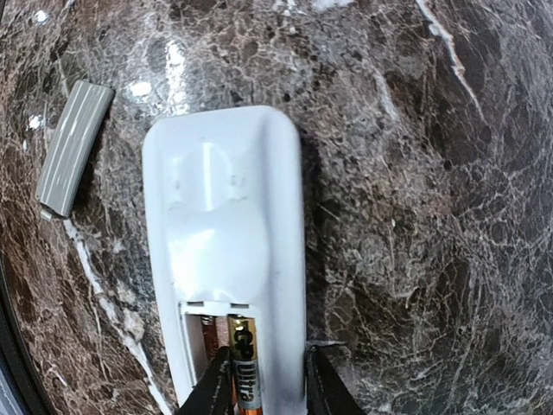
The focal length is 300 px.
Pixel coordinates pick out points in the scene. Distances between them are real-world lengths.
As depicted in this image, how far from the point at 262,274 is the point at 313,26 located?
0.275ft

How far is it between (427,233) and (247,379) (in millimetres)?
76

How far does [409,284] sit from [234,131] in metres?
0.08

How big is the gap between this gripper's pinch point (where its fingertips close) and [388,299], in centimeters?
4.6

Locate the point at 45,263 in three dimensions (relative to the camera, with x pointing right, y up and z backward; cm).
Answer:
(-11.0, -2.7, -11.5)

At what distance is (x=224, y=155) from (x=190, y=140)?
0.01 m

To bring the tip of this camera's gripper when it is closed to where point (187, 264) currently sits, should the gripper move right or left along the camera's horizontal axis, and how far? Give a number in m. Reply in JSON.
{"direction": "left", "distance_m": 0.023}

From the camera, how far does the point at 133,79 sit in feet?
0.33

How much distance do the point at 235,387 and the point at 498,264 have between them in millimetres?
105

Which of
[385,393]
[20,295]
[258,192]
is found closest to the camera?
[258,192]

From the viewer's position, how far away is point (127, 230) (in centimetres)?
10.6

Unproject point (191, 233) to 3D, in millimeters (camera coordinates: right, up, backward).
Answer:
(-21, -7, -79)

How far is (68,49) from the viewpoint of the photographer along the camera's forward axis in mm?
104

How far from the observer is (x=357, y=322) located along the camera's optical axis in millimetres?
97

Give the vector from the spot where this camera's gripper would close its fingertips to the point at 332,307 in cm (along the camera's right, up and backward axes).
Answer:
(2.2, 1.8, -0.4)

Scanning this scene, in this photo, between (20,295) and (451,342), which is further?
(20,295)

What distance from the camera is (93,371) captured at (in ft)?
0.39

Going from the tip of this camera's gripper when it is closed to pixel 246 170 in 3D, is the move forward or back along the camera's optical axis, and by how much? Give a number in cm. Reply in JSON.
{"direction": "back", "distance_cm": 1.7}

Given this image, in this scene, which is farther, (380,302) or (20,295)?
(20,295)

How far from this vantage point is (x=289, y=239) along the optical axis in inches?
3.13

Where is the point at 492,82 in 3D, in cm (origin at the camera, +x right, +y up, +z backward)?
(8.3, 4.7, -8.1)

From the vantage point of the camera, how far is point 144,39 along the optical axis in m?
0.10

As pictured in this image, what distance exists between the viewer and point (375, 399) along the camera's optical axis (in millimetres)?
98

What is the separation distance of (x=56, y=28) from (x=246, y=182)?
0.14 meters

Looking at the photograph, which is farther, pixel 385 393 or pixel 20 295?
pixel 20 295

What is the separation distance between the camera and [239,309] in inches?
3.10

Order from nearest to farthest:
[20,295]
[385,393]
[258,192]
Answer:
[258,192]
[385,393]
[20,295]
